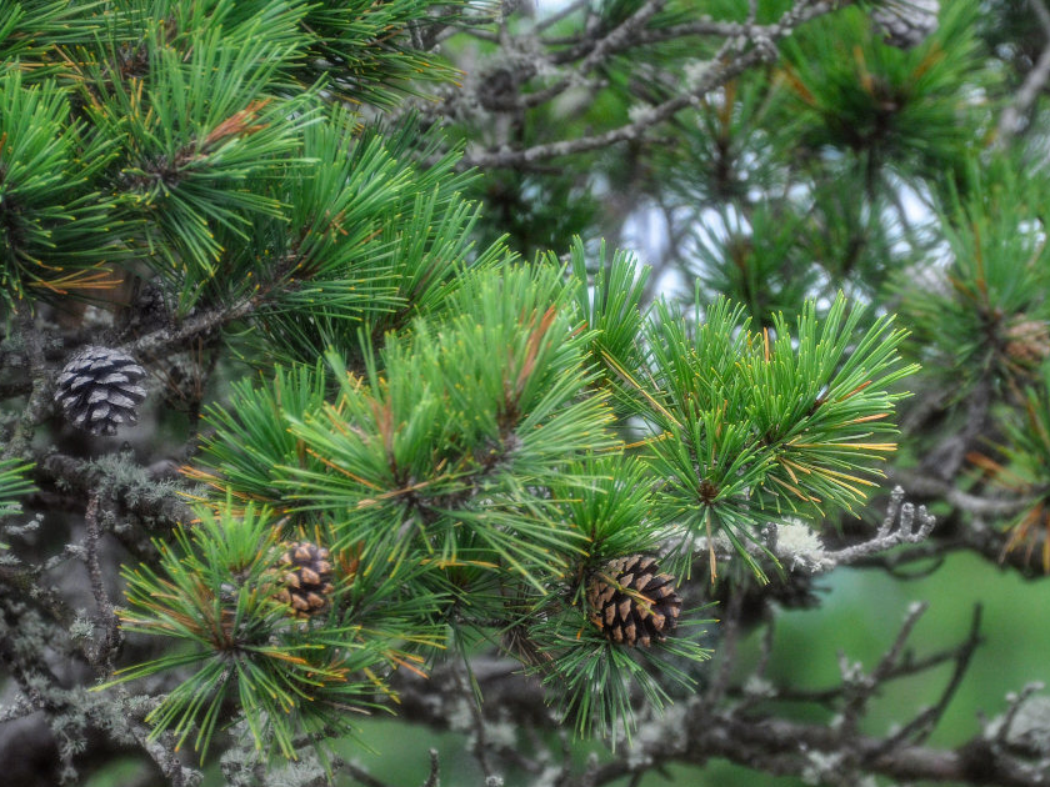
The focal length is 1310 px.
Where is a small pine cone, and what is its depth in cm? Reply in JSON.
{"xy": [634, 601], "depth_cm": 58.5}
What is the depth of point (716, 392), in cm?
60.3
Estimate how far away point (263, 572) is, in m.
0.556
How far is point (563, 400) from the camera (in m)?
0.563
